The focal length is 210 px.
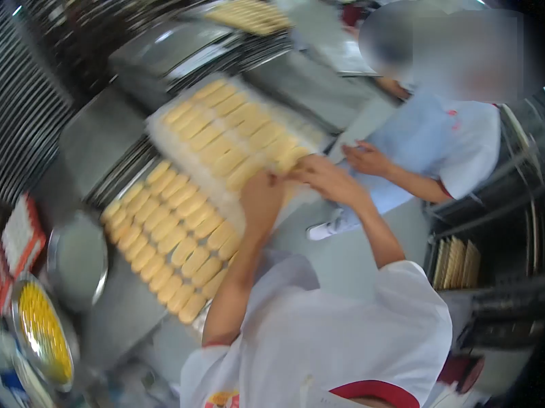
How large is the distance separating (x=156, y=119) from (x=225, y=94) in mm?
210

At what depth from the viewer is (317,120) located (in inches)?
27.14

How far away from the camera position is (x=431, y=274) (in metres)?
1.203

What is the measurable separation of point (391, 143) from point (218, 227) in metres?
0.636

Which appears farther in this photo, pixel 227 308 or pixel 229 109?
pixel 229 109

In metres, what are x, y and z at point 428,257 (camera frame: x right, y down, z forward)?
(1.248, 0.417, 1.274)

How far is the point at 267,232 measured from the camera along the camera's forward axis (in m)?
0.339

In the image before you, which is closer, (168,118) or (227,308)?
(227,308)

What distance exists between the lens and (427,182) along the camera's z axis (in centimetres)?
48.8

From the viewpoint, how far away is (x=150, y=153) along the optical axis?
1.820ft

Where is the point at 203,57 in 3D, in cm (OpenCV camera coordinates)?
(-18.3, -41.7, 45.9)

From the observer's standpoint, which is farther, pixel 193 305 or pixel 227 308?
pixel 193 305

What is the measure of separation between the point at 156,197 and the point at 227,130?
29.7cm

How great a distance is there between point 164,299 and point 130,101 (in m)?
0.687

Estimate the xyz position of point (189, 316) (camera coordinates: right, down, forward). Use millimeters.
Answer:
(-209, 295, 454)

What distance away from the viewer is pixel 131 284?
1.472ft

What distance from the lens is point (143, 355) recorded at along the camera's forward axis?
901mm

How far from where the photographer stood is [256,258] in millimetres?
325

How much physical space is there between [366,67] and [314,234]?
1.034 metres

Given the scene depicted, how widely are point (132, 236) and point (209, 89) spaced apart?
1.535 feet

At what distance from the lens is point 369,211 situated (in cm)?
39.1
